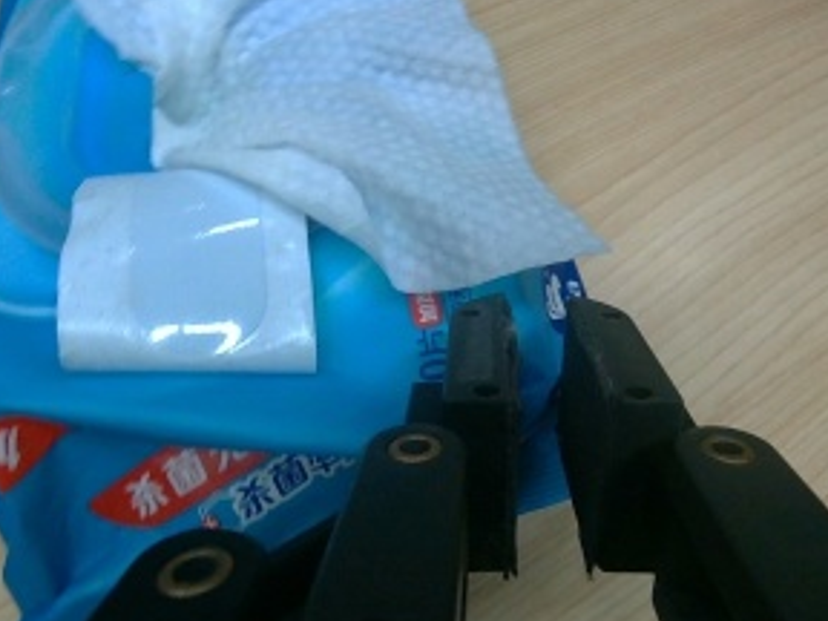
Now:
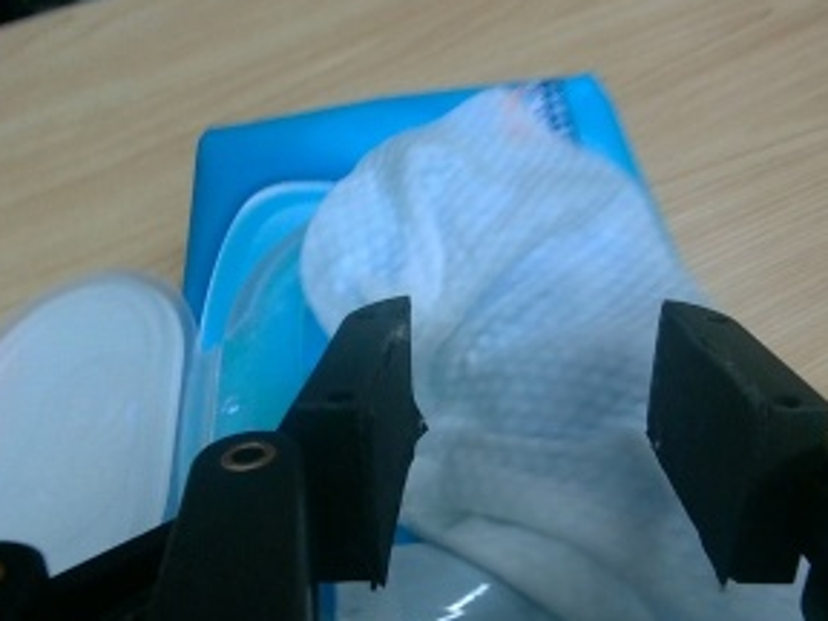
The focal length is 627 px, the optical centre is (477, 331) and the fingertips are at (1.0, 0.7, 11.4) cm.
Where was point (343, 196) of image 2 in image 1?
out of view
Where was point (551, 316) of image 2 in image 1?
[319, 19]
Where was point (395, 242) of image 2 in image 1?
out of view
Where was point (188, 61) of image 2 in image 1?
out of view
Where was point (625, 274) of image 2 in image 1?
out of view
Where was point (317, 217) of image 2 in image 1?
out of view
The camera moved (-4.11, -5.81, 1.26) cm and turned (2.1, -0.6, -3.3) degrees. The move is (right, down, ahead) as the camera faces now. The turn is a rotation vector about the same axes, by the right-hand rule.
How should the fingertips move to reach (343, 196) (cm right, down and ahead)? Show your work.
Same point in image 1: out of view, so can't triangulate
Estimated depth ~ 13.5 cm
Right of the camera = (x - centre x) * depth / focal length = (343 - 477) * 13.5 / 627 = -2.9 cm
Down from the camera = (y - centre y) * depth / focal length = (196 - 331) * 13.5 / 627 = -2.9 cm
From the fingertips = (right, down, depth) - fingertips = (-2.9, -2.9, 13.5) - (1.0, 0.7, 11.4) = (-3.9, -3.6, 2.1) cm
Between the fingers? no
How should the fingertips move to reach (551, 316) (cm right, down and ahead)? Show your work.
Same point in image 1: (319, 19)
Lens distortion: small
With the camera's turn undone = (319, 19) rotated by (-2.1, 0.6, 3.3) degrees = (346, 40)
Disparity in y = 40 - 316 = -276 px
Pixels from centre = 40 - 331 = -291 px
Depth = (focal length * move down - pixels from centre * move ahead) / disparity = (627 * (-5.81) - (-291) * 1.26) / (-276) = (-3642.87 - (-366.66)) / (-276) = -3276.21 / (-276) = 11.9 cm
Right of the camera = (x - centre x) * depth / focal length = (551 - 477) * 11.9 / 627 = 1.4 cm
Down from the camera = (y - centre y) * depth / focal length = (316 - 331) * 11.9 / 627 = -0.3 cm
From the fingertips = (right, down, depth) - fingertips = (1.4, -0.3, 11.9) - (1.0, 0.7, 11.4) = (0.4, -1.0, 0.5) cm
Between the fingers? maybe
